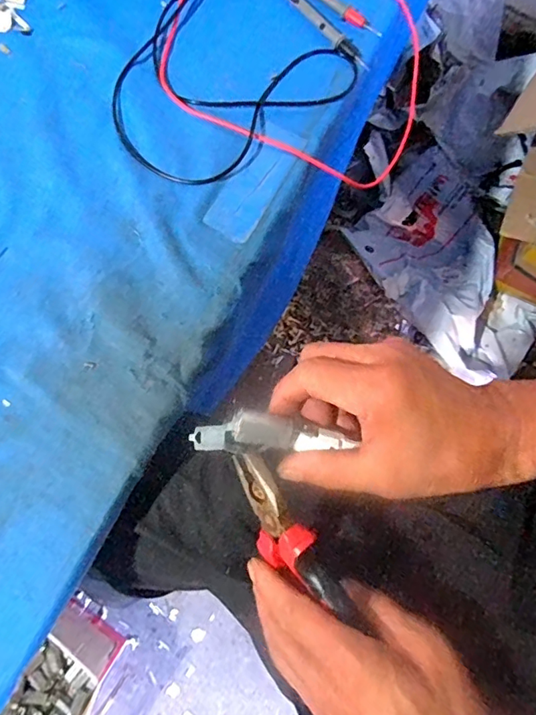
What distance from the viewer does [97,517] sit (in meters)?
0.356

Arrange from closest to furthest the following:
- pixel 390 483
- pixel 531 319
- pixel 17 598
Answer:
1. pixel 390 483
2. pixel 17 598
3. pixel 531 319

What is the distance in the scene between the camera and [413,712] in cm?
26.6

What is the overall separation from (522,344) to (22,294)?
3.070 feet

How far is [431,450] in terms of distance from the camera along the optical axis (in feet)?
0.914

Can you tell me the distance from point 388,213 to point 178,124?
0.745 meters

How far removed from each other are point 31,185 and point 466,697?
1.502 feet

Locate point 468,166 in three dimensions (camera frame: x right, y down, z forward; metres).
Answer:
(0.402, -0.385, 1.007)

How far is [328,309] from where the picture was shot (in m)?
1.036

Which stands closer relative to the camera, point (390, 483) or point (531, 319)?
point (390, 483)

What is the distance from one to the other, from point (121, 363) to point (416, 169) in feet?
2.848

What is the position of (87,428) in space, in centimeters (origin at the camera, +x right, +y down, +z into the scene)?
(-13.4, 5.2, 36.9)

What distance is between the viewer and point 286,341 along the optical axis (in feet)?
3.403

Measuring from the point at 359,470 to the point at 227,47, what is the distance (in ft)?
1.303

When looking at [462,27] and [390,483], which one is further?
[462,27]

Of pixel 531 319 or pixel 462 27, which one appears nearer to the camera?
pixel 462 27

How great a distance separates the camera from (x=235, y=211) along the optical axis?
1.337 feet

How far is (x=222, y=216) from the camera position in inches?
16.00

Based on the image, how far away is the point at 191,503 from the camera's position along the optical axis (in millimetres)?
403

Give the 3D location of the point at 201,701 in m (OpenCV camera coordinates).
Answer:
(-0.117, 0.589, 0.905)

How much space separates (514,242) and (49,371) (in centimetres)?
81.0

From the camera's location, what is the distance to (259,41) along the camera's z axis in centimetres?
45.0

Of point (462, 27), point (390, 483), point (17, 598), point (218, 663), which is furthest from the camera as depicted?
point (218, 663)
